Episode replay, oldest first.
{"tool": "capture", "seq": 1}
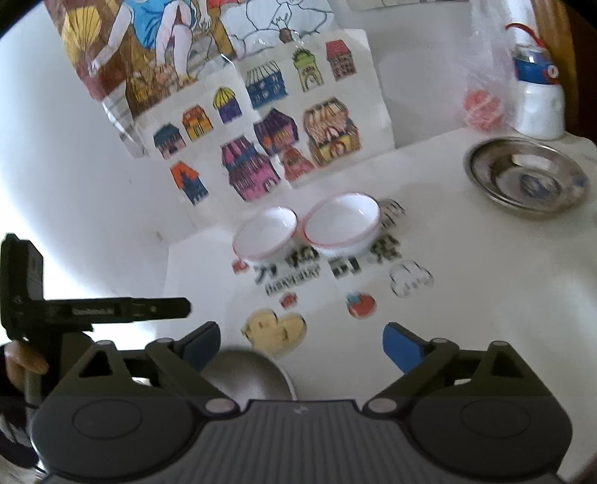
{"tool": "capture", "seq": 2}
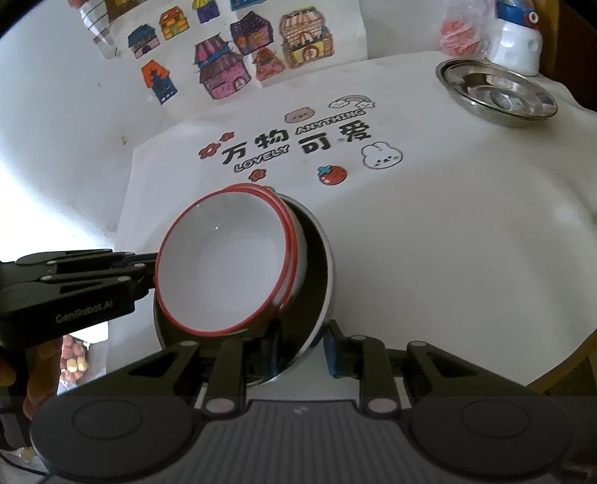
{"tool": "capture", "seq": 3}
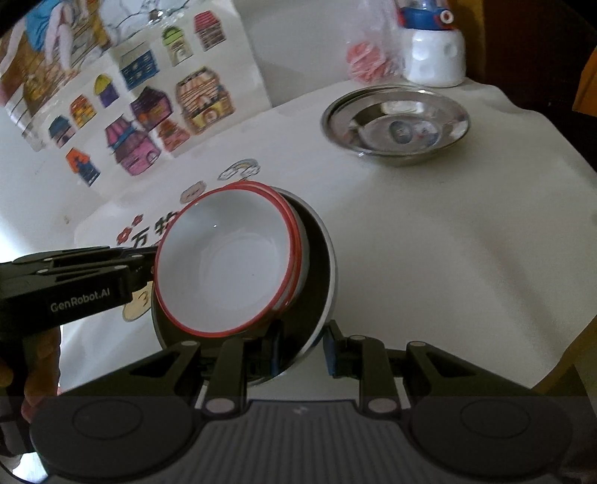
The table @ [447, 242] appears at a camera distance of 0.205 m.
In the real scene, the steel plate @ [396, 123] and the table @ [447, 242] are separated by 0.171 m, point to point.
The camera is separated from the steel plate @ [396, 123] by 0.289 m.
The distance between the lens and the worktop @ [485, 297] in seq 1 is 0.206 m.
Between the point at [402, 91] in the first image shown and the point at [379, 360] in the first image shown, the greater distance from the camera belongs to the point at [402, 91] in the first image shown.
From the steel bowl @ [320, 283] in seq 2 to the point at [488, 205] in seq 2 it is 0.177 m.
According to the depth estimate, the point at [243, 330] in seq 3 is 0.114 m from the camera.
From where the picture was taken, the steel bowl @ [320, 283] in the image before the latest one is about 0.127 m away.
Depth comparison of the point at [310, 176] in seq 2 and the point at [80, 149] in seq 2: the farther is the point at [80, 149] in seq 2.
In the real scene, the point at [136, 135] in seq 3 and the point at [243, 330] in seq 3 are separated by 0.416 m, point to point.
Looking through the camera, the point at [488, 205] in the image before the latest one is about 0.196 m away.
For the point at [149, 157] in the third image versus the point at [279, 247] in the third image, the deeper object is the point at [149, 157] in the third image.
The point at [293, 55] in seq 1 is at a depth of 0.311 m.
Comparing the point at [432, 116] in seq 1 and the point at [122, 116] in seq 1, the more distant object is the point at [432, 116] in seq 1.
